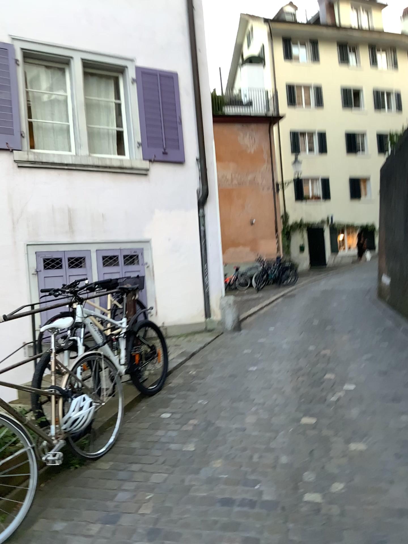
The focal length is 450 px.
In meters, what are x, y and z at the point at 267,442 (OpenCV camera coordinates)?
(0.44, 1.18, 3.05)

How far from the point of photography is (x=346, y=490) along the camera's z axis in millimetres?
2418

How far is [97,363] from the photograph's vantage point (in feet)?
10.5

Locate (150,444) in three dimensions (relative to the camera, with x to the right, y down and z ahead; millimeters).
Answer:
(-359, 1224, 3117)

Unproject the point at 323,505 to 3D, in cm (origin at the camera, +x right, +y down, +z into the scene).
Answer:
(61, 121, 229)

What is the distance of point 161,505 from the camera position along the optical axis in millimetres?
2373

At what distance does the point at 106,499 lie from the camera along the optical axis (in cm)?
245

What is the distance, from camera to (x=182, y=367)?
4.91m

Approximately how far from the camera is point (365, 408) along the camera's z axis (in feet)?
11.6

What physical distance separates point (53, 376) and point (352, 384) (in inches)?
102

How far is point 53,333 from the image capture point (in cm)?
294

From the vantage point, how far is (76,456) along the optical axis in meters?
2.87

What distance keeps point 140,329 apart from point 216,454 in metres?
1.54

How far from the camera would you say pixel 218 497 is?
2430mm
